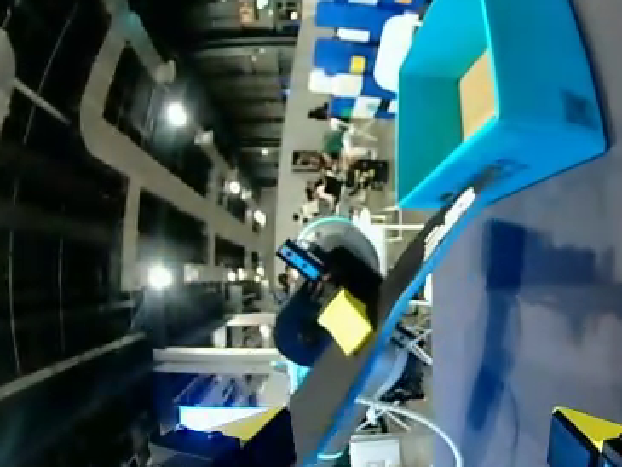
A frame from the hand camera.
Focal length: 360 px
If I drew a straight line from point x=218, y=437 to point x=188, y=331, how long would it be? Report lengths in feet. Digits only.
24.5
Along the viewing direction, how far away is point x=188, y=169? Report lengths in feet. Digits only.
24.0
How far into the scene is point x=426, y=181, counting from the camera? Report lengths in feet. Digits only.
1.5
Tell me the distance between the camera and point x=188, y=331. Report lengths in feet. Digits only.
22.5
What's the distance to point x=408, y=438 from the camera position? Report lengths in feet. Digits only.
11.6
